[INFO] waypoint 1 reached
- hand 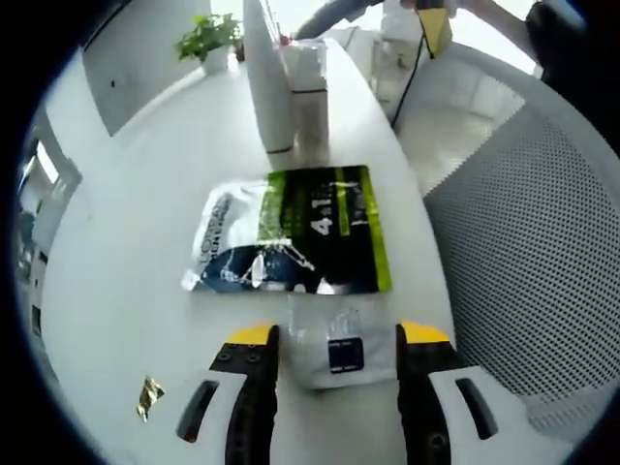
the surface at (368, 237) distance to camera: 151mm
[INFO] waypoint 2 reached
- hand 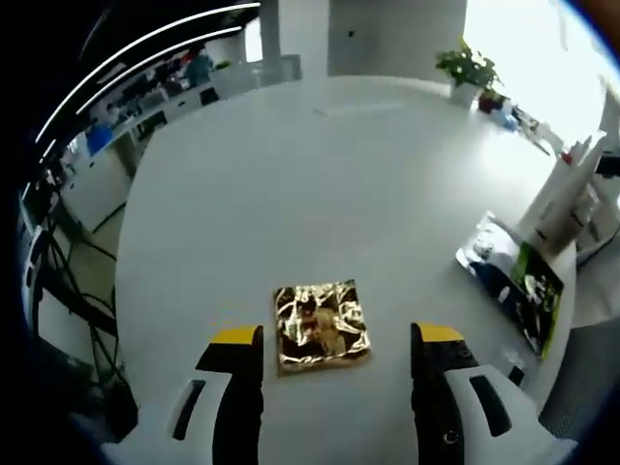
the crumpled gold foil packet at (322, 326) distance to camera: 132mm
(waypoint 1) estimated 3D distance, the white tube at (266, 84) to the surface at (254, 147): 122mm
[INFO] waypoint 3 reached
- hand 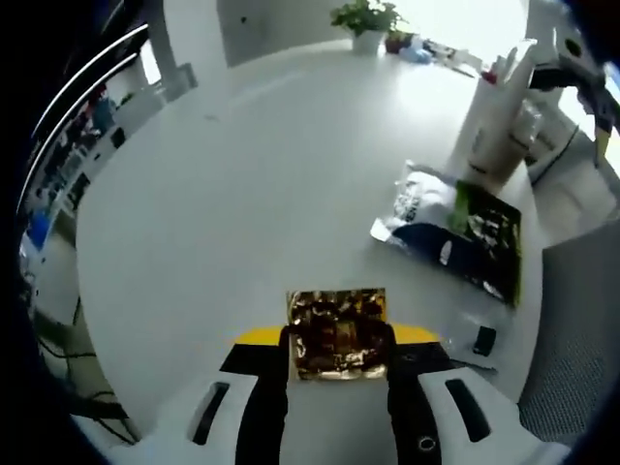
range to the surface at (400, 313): 133mm
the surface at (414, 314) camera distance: 132mm
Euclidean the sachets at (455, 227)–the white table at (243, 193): 211mm
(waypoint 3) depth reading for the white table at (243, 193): 196mm
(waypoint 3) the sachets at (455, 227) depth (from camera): 162mm
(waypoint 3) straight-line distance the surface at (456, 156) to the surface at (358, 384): 266mm
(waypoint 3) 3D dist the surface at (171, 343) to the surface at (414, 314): 202mm
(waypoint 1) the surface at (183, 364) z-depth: 103mm
